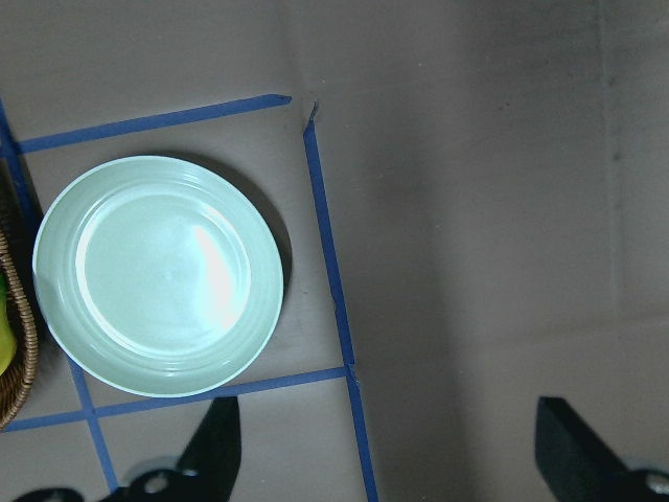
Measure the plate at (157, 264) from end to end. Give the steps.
Real size ≈ 19.5 cm
Endpoints: (35, 276), (281, 276)
Size in pixels = 281 − 35 = 246 px
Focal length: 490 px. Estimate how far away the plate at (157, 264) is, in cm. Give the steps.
Depth = focal length × real size / size in pixels = 490 × 19.5 / 246 = 38.8 cm
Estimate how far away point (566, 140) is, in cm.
39.5
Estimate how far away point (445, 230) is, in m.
0.41
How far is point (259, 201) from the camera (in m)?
0.40
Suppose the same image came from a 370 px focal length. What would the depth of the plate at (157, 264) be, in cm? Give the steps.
Depth = focal length × real size / size in pixels = 370 × 19.5 / 246 = 29.3 cm
